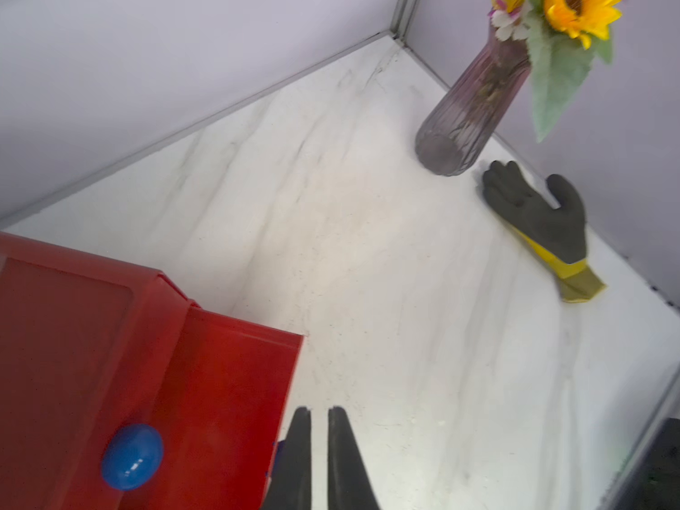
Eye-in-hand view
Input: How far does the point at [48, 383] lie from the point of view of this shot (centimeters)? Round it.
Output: Approximately 14cm.
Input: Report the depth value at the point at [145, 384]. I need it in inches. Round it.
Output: Approximately 7in.
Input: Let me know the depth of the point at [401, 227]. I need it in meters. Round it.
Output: Approximately 0.47m.
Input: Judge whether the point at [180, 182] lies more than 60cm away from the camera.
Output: No.
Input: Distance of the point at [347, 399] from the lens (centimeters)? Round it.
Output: Approximately 37cm.
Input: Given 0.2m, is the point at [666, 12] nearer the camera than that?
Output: No.
